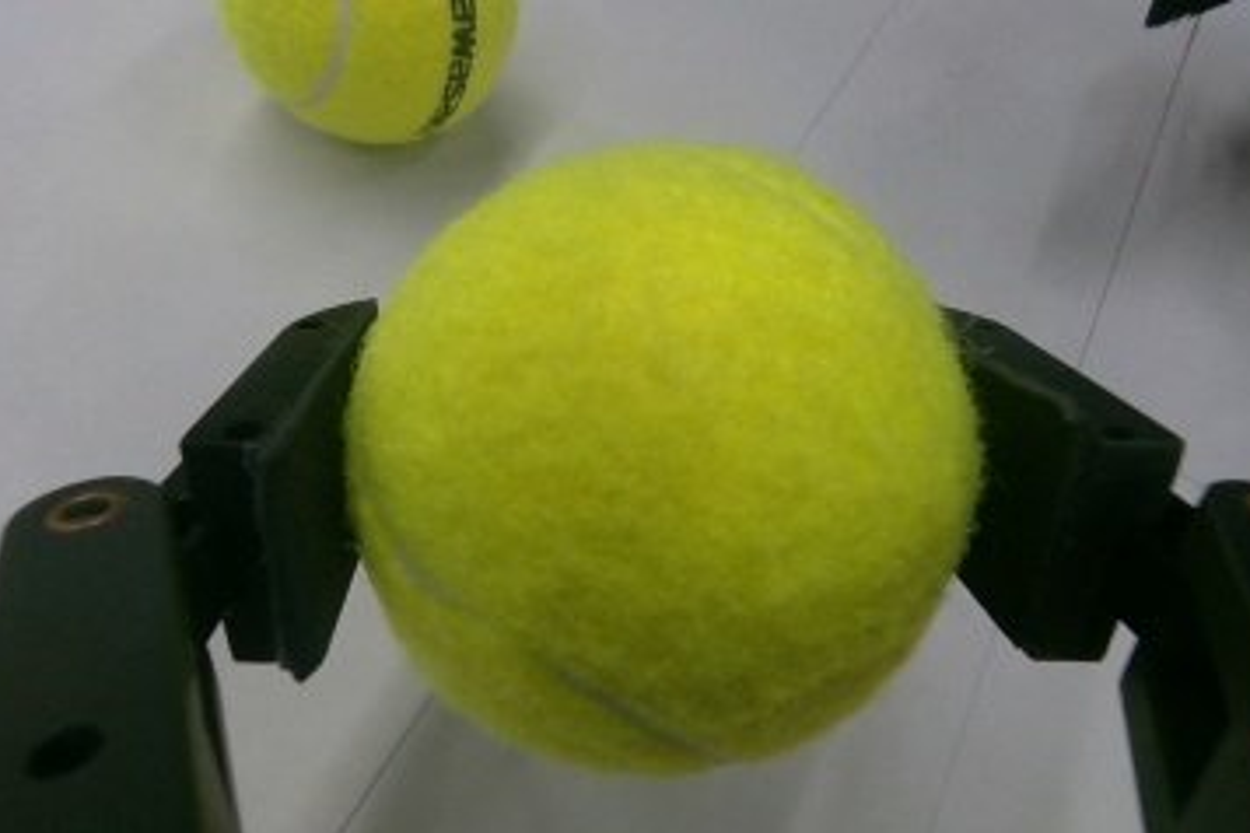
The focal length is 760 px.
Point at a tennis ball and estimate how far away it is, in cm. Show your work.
Location: (379, 68)
Edge pixels: (253, 71), (498, 71)
Apparent span = 498 - 253 = 245 px
True span: about 5.4 cm
Depth = focal length * true span / apparent span = 760 * 5.4 / 245 = 16.8 cm
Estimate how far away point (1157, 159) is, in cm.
24.1
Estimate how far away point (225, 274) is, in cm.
17.3
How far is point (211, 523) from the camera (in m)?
0.08
